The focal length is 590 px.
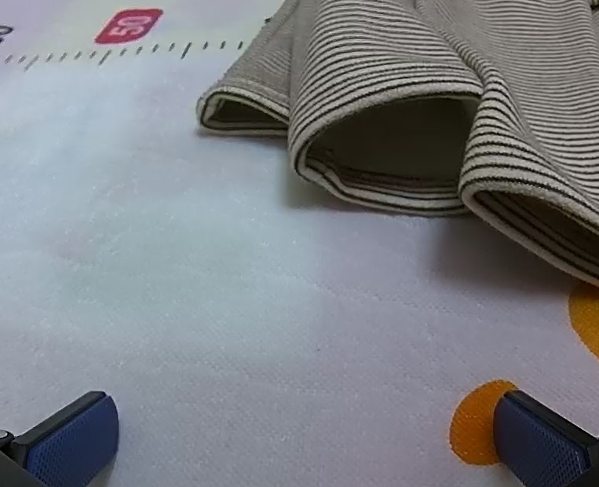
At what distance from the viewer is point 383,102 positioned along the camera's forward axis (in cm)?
18.4

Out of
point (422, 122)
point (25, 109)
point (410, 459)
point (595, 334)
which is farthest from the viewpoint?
point (25, 109)

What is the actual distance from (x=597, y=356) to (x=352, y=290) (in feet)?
0.269

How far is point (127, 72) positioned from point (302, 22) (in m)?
0.109

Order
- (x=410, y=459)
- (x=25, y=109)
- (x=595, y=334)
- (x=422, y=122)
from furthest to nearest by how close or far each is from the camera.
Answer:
(x=25, y=109)
(x=422, y=122)
(x=595, y=334)
(x=410, y=459)

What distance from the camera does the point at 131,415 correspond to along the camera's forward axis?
14.2 cm

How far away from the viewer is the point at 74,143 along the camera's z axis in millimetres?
239

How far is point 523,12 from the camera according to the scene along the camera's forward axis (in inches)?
10.87

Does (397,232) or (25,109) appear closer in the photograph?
(397,232)

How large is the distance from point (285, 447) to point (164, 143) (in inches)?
5.64

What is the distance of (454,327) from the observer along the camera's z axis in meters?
0.170

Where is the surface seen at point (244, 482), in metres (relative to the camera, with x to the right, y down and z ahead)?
(-0.013, 0.056, 0.130)

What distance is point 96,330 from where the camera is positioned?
162 millimetres

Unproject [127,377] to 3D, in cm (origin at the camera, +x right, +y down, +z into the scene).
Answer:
(-4.6, 3.6, 15.1)

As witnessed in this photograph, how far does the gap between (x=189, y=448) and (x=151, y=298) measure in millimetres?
53

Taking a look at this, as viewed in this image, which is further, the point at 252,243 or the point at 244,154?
the point at 244,154

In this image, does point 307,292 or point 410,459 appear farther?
point 307,292

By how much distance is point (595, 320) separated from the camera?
178 mm

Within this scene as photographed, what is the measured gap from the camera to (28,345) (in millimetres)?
156

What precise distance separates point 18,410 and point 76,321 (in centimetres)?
3.4

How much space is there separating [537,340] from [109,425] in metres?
0.126

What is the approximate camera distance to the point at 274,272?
18.2 centimetres

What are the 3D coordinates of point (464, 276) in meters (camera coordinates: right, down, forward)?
(0.053, 0.011, 0.185)
